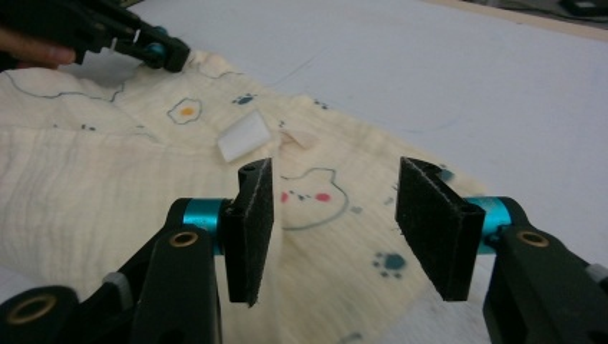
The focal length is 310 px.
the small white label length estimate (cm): 3.3
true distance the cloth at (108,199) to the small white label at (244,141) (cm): 8.4
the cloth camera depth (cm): 17.6
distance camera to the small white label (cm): 19.6
